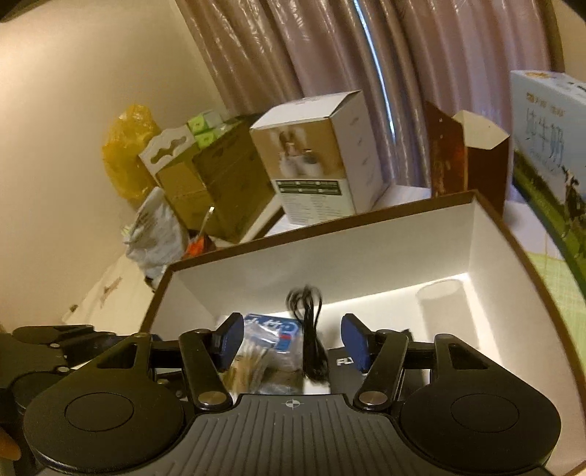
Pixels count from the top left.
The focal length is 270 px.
**What's the z-distance of the spot at pixel 193,108 from the camera?**
59.1 inches.

**What is the direct line distance between the spot at pixel 193,108 and the spot at pixel 471,421?**
73.8 inches.

**Does the spot at pixel 471,421 or the spot at pixel 273,135 sit farther from the camera?**
The spot at pixel 273,135.

**What distance is there between the spot at pixel 273,135 and the spot at pixel 148,79?**
58.2 inches.

**Where along the depth axis is the spot at pixel 225,156, counting from the camera?**
40.5 inches.

**The spot at pixel 148,79 and the spot at pixel 499,242: which is further from the camera?**
The spot at pixel 148,79.

